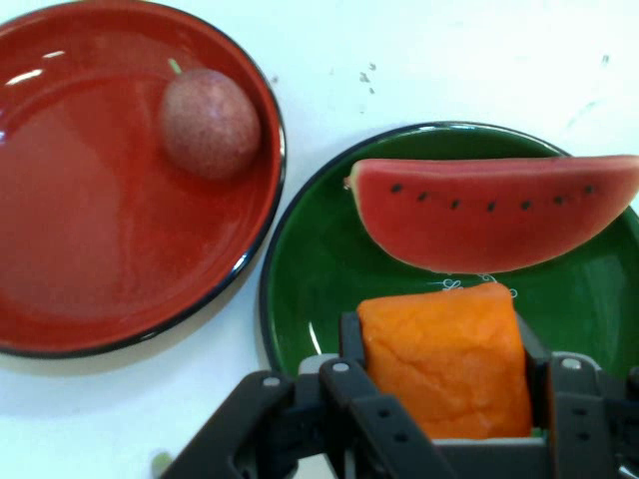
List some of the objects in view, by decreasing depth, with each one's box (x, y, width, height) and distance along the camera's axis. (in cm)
- red plate: [0, 1, 285, 355], 37.8 cm
- green plate: [260, 123, 379, 254], 36.1 cm
- brown round fruit: [161, 69, 100, 111], 34.8 cm
- watermelon slice: [346, 156, 293, 117], 31.9 cm

